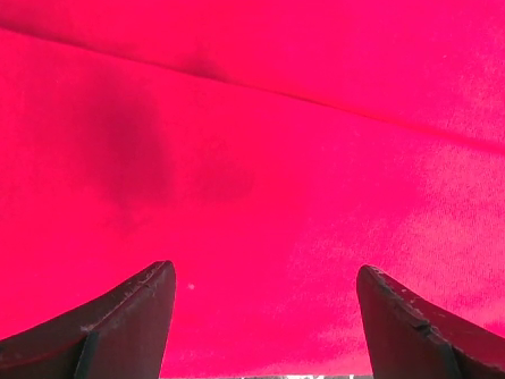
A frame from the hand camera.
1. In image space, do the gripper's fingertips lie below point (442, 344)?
No.
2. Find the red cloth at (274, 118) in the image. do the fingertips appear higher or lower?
The fingertips are lower in the image.
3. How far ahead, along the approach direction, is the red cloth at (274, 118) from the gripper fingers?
Something like 6.2 cm.
